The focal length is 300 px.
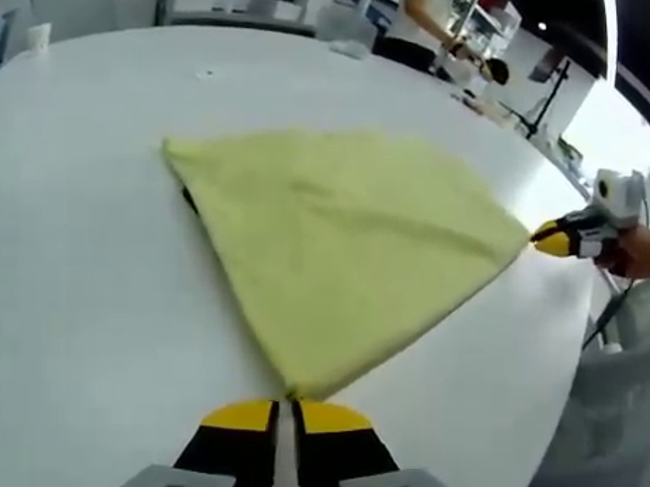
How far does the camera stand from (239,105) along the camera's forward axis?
1.028ft

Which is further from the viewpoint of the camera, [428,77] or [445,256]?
[428,77]

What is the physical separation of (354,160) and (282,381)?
0.736 feet

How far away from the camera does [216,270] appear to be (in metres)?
0.160

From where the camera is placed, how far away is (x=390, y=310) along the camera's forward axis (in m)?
0.184

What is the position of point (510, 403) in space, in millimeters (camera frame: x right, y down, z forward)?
(143, 114, 167)

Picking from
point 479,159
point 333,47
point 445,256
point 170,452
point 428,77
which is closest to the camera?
point 170,452

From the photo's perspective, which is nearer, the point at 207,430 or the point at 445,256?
the point at 207,430

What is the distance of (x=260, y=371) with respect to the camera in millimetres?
131

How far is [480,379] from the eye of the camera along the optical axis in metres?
0.173

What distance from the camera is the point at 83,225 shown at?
144 millimetres

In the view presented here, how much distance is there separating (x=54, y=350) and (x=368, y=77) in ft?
2.577

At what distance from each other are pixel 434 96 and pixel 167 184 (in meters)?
0.953

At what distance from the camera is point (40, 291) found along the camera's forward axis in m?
0.106

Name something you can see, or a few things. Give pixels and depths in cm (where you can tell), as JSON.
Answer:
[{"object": "round white table", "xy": [7, 295]}, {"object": "folded yellow garment", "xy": [346, 239], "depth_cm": 21.1}]

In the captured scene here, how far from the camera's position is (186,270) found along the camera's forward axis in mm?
153

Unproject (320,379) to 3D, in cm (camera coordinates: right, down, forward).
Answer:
(-0.1, 6.7, 13.6)

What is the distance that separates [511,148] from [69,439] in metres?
1.181
